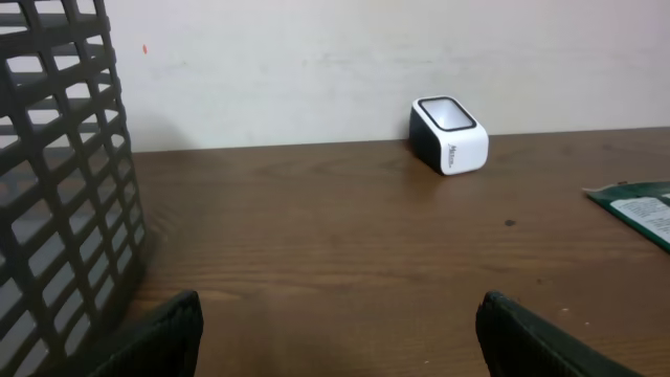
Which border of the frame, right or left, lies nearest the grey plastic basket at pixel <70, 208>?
left
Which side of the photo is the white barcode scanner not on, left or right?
left
